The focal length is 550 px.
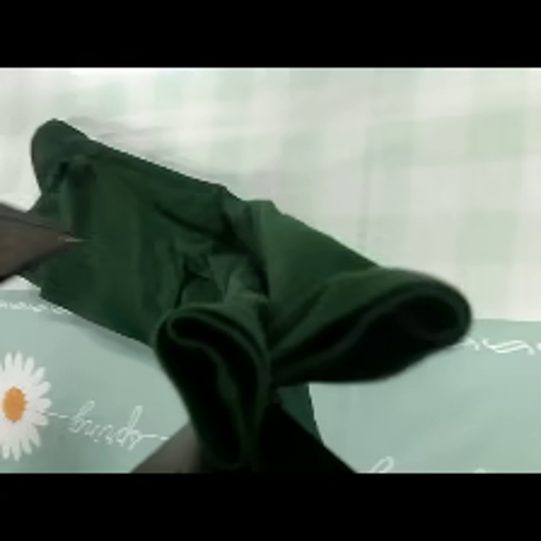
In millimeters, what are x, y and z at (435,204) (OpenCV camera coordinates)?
(159, -76, 438)

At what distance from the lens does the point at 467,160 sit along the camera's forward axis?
431 mm

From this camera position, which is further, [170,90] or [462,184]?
[170,90]

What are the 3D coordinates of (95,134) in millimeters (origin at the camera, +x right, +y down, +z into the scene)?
(-160, -191, 634)

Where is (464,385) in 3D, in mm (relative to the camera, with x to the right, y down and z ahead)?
(170, 63, 411)

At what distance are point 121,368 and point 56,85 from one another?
36.3 centimetres

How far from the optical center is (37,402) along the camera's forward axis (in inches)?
24.31

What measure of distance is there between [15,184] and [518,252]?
0.567 meters

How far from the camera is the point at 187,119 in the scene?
0.569 m

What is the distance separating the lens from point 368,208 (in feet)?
1.524

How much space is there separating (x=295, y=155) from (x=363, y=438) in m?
0.254

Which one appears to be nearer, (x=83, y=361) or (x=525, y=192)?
(x=525, y=192)

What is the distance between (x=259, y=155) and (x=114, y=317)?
0.210m

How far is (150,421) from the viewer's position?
537 mm

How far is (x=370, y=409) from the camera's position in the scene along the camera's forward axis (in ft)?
1.446

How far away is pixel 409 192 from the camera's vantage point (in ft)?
1.477

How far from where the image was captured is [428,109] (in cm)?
45.0

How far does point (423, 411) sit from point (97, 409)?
1.065 ft

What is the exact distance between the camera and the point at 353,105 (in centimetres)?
48.2

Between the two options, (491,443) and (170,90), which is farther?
(170,90)

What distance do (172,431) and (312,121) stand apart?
12.33 inches
